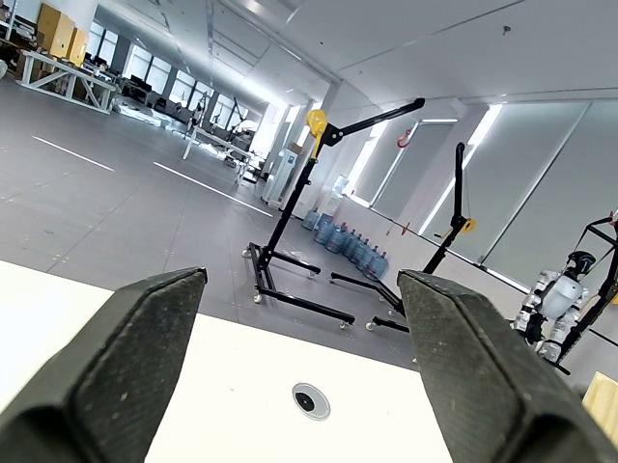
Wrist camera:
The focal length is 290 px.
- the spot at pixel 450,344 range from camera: 70 mm
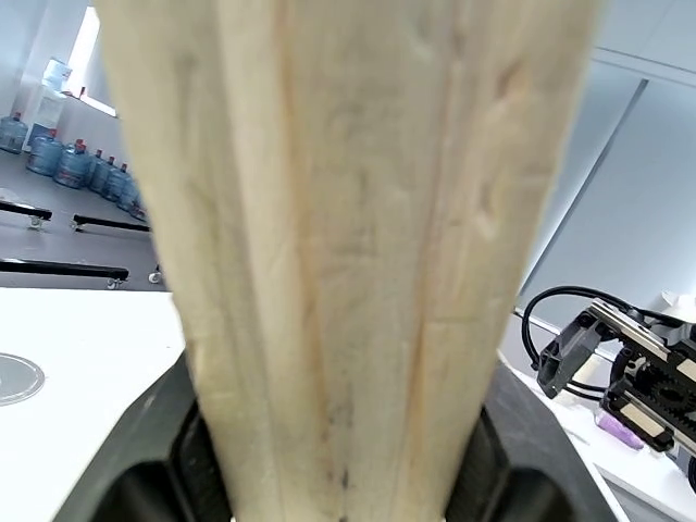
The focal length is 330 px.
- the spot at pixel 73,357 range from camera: 275 mm
